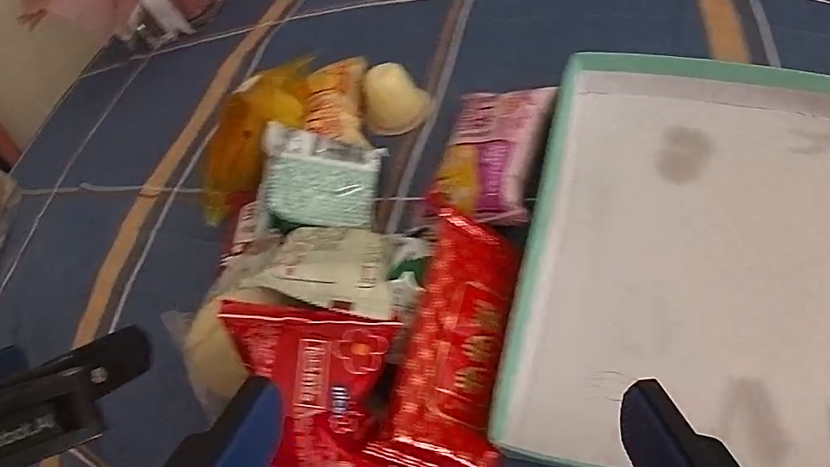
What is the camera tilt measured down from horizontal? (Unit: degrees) 51
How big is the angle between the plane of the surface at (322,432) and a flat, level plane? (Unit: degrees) 64
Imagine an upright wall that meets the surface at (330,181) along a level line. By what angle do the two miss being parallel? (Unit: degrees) 38
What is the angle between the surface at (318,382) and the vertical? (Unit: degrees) 58
